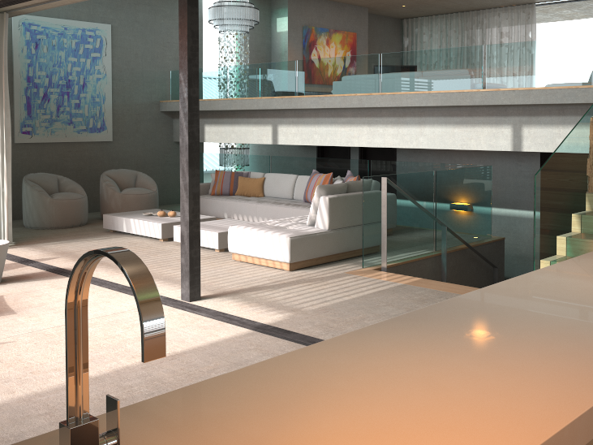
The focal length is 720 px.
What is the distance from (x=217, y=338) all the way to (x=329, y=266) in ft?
8.64

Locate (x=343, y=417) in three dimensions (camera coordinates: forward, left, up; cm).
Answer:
(163, -11, -43)

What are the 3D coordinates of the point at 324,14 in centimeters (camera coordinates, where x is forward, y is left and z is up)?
(1561, -62, 463)

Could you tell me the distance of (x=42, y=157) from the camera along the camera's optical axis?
12.0 meters

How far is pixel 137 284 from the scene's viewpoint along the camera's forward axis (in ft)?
3.78

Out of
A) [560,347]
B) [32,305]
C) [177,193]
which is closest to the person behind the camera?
[560,347]

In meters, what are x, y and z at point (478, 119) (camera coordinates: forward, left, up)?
(9.05, -2.34, 1.32)

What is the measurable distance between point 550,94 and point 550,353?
21.8 feet

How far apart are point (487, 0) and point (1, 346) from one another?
43.6 ft

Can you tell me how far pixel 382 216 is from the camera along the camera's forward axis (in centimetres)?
760

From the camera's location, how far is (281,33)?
49.3 ft

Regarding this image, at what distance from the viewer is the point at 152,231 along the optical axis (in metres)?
9.62

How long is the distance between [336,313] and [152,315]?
16.0ft

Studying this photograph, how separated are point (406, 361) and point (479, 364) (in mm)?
194

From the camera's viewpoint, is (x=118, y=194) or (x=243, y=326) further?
(x=118, y=194)

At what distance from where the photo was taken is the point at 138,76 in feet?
42.9

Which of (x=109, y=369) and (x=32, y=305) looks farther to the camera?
(x=32, y=305)

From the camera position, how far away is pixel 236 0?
13.7m

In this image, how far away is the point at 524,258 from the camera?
1063cm

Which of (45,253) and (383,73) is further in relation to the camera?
(383,73)

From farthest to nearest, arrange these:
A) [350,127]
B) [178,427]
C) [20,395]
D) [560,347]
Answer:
[350,127]
[20,395]
[560,347]
[178,427]

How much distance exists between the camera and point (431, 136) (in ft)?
31.4

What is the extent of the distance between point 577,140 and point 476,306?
4.45 meters
